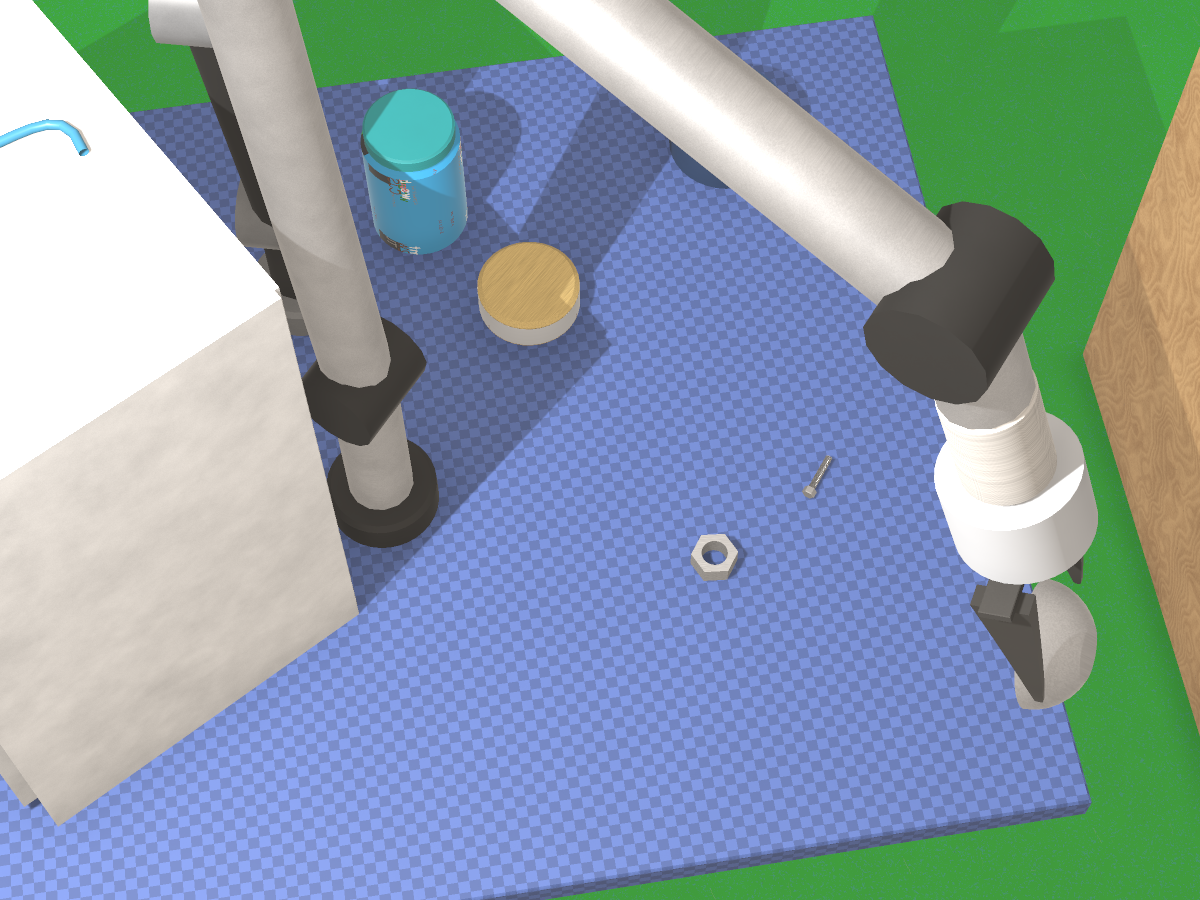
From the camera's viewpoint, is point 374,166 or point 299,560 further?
point 374,166

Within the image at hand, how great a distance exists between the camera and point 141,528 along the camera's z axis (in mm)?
1392

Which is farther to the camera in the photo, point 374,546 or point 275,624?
point 374,546

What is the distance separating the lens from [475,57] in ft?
9.41

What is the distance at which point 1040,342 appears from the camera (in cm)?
266.5

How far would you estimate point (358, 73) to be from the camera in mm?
2857

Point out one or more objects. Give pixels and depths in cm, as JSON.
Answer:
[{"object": "can", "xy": [528, 293], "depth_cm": 181.0}, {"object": "bowl", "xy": [1061, 645], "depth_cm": 128.4}]

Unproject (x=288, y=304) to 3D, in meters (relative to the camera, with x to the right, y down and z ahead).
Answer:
(-0.256, -0.120, 1.806)

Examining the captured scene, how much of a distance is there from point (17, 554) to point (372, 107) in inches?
23.41

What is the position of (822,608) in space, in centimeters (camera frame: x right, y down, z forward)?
(17.4, 12.4, 171.6)

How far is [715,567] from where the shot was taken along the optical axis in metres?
1.71

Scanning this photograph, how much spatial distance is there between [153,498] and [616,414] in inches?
20.40

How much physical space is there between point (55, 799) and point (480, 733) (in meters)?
0.32

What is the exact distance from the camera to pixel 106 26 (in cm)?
289.4

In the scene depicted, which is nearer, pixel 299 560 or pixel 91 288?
pixel 91 288

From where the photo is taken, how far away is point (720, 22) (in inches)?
113.97

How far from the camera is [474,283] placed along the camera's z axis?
1856 millimetres

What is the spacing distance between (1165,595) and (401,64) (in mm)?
1183
